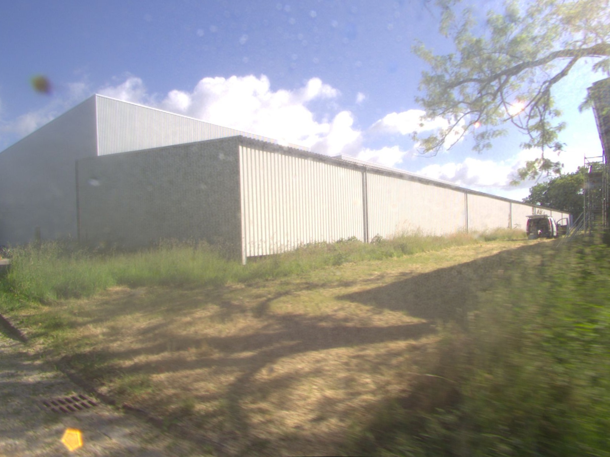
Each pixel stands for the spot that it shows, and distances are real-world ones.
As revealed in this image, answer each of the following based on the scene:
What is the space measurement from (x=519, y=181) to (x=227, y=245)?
398 inches

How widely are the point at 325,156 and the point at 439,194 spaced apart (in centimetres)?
1263

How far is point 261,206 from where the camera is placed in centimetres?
1326

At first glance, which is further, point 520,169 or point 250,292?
point 520,169

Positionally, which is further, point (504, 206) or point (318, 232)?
point (504, 206)

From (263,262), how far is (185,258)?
263cm

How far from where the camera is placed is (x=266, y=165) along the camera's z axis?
13.4 m

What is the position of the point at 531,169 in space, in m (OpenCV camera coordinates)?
(7.09, -1.77, 11.36)

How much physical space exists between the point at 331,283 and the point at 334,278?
3.04 ft

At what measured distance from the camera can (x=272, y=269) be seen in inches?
418

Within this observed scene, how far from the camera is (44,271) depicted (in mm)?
9707

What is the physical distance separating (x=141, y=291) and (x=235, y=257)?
4065 millimetres

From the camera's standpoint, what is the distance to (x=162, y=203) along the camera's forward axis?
15947 millimetres

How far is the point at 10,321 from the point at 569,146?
44.9 ft

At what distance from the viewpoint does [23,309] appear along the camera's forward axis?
7.71 metres

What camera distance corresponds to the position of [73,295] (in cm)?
873

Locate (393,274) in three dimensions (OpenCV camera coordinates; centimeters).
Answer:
(256, 127, 1067)

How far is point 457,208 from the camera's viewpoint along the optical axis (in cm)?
2797

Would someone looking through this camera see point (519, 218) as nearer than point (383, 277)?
No

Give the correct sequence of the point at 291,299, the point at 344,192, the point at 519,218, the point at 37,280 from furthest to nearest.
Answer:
1. the point at 519,218
2. the point at 344,192
3. the point at 37,280
4. the point at 291,299

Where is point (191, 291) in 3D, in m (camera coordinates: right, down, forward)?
(-2.54, 1.37, 8.58)

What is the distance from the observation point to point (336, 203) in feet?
54.2

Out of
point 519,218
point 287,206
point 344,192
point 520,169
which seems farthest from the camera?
point 519,218
